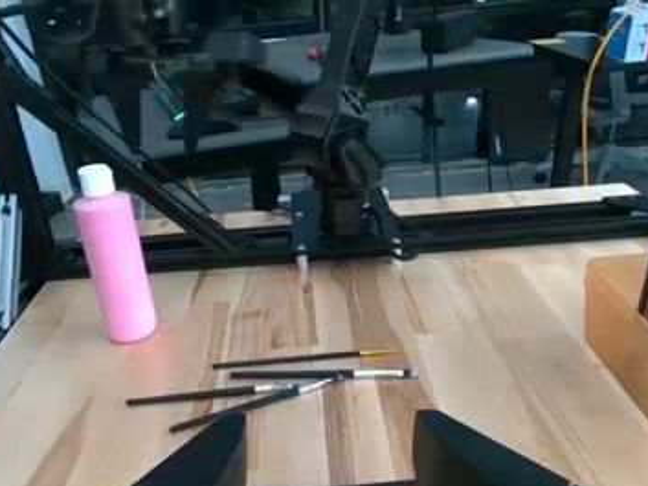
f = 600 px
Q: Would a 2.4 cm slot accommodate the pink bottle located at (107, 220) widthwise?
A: no
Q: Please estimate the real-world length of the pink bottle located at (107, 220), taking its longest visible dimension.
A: 16 cm
